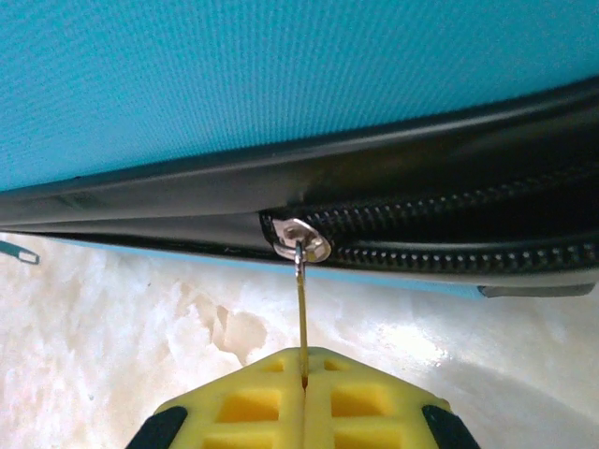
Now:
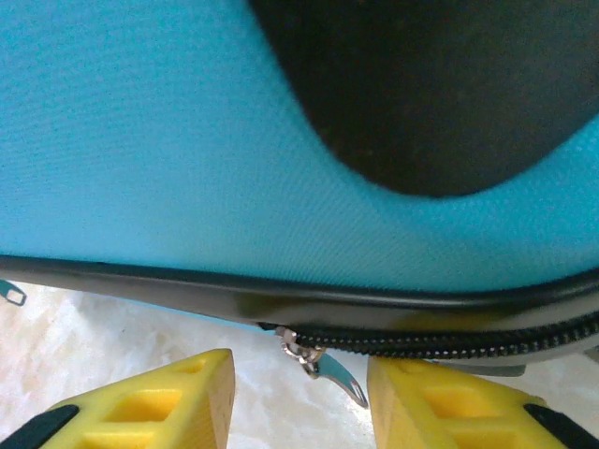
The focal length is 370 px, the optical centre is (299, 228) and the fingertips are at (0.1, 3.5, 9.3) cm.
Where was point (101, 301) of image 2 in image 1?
[125, 257]
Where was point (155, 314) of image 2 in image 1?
[177, 266]
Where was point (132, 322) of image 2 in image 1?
[156, 275]
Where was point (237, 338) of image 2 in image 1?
[259, 280]
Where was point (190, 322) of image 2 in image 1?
[212, 270]
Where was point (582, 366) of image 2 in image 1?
out of view
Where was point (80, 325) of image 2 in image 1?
[108, 283]
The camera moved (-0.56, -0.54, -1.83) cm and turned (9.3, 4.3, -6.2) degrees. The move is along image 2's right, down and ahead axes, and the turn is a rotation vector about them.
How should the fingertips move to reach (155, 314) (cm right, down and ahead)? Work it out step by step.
Same point in image 1: (177, 266)
Lens distortion: small
Corrected for the turn = (177, 266) rotated by (-9.3, -4.3, 6.2) degrees = (134, 314)
Disparity in x = 134 - 155 = -21 px
Pixels from centre = 134 - 299 = -165 px
Depth = (focal length * move right - pixels from centre * move ahead) / disparity = (370 * (-0.56) - (-165) * (-1.83)) / (-21) = (-207.2 - 301.95) / (-21) = -509.15 / (-21) = 24.2 cm
Right of the camera = (x - centre x) * depth / focal length = (155 - 299) * 24.2 / 370 = -9.4 cm
Down from the camera = (y - centre y) * depth / focal length = (314 - 228) * 24.2 / 370 = 5.6 cm
From the fingertips = (right, down, depth) - fingertips = (-9.4, 5.6, 24.2) - (0.1, 3.5, 9.3) = (-9.5, 2.1, 14.9) cm
If I closed now, would that point be between the fingertips? no
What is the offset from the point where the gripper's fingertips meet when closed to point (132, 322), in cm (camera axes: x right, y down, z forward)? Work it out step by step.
Same point in image 1: (156, 275)
Lens distortion: small
Corrected for the turn = (156, 275) rotated by (-9.3, -4.3, 6.2) degrees = (110, 322)
Disparity in x = 110 - 132 = -22 px
Pixels from centre = 110 - 299 = -189 px
Depth = (focal length * move right - pixels from centre * move ahead) / disparity = (370 * (-0.56) - (-189) * (-1.83)) / (-22) = (-207.2 - 345.87) / (-22) = -553.07 / (-22) = 25.1 cm
Right of the camera: about -11.5 cm
Down from the camera: about 6.4 cm
From the fingertips = (right, down, depth) - fingertips = (-11.5, 6.4, 25.1) - (0.1, 3.5, 9.3) = (-11.6, 2.9, 15.8) cm
If I closed now, would that point be between the fingertips? no
